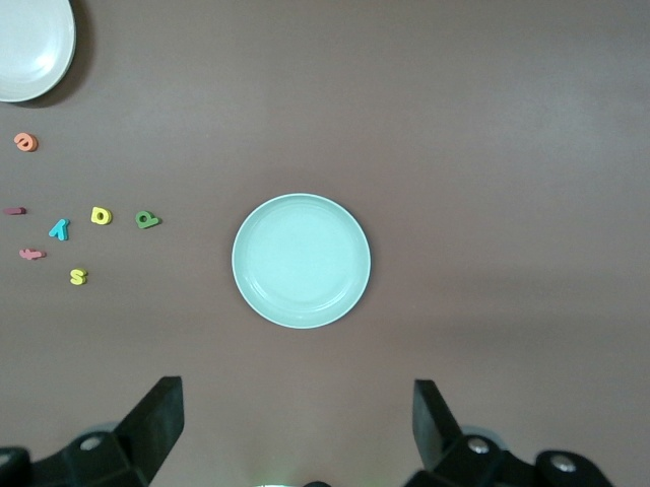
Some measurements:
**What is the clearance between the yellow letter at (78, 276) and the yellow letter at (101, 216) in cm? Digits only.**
7.7

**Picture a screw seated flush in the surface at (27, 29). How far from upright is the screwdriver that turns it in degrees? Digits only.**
0

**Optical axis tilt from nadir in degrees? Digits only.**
11

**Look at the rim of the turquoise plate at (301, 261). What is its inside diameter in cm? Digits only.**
18.8

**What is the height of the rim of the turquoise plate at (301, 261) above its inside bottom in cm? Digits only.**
1.8

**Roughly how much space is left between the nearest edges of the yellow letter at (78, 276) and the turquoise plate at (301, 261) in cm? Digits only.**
23.7

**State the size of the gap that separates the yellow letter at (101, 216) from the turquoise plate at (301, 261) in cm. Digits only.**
19.3

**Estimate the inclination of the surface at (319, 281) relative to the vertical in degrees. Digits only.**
88

